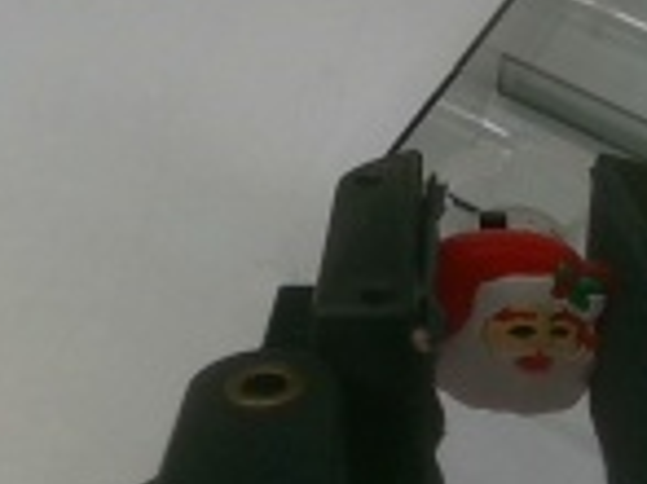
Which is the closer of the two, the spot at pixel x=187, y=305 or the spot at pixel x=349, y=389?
the spot at pixel x=349, y=389

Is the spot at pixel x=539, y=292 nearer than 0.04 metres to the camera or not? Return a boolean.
false

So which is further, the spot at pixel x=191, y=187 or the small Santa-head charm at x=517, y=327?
the spot at pixel x=191, y=187

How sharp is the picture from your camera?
Blurry and low-resolution

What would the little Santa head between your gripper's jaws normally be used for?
Christmas decoration

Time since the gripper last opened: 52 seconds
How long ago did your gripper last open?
My gripper last opened 52 seconds ago.

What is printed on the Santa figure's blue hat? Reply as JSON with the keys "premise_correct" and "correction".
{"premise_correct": false, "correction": "The Santa figure's hat is red, not blue, and it has a small green and red decoration on its side."}

